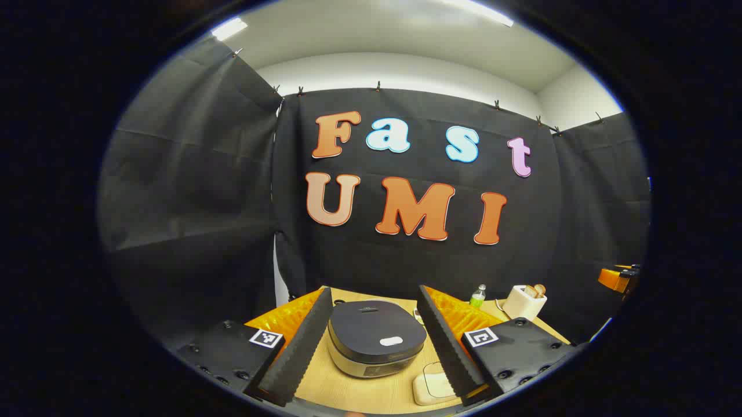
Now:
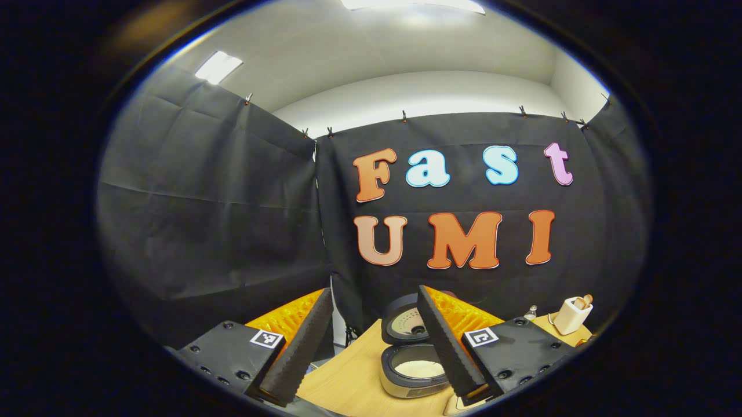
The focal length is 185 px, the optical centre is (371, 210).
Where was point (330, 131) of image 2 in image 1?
[301, 90]
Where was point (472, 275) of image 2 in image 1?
[419, 244]
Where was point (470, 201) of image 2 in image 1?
[426, 171]
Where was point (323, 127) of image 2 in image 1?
[294, 87]
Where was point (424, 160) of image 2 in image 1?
[388, 126]
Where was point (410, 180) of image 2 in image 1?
[369, 142]
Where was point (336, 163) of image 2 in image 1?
[298, 120]
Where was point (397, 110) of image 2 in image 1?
[372, 81]
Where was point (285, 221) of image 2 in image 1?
[236, 170]
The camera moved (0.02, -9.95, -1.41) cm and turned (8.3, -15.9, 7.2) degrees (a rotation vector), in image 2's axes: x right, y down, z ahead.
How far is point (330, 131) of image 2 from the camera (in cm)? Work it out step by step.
In image 1: (301, 90)
Lens distortion: too large to triangulate
Estimated depth ≈ 125.5 cm
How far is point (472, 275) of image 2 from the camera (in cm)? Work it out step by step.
In image 1: (419, 244)
Lens distortion: too large to triangulate
Estimated depth ≈ 79.7 cm
